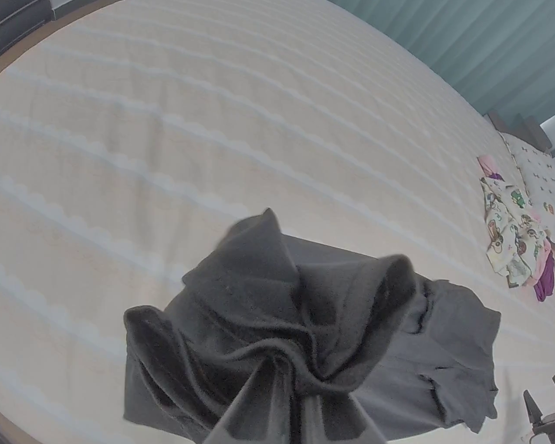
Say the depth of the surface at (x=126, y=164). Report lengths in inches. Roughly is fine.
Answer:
8
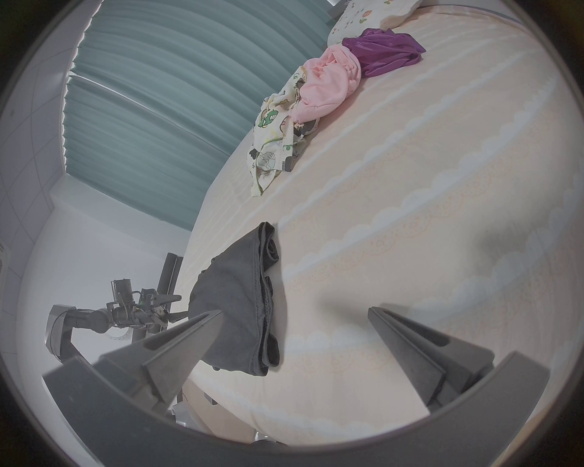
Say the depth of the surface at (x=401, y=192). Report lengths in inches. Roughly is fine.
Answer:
4
